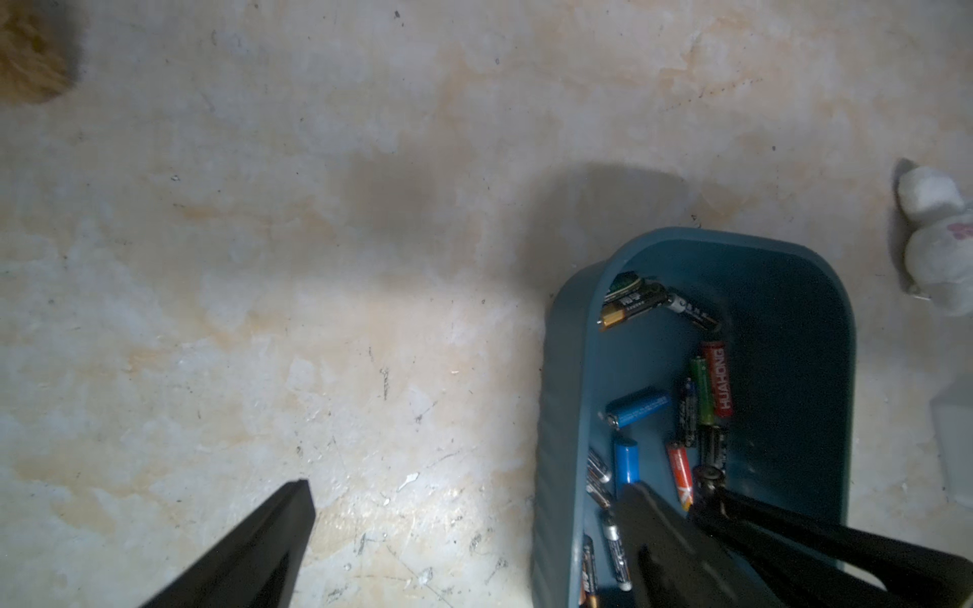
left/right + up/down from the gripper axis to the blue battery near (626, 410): right by 96 millimeters and down by 67 millimeters
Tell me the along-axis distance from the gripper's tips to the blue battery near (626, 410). 103 millimeters
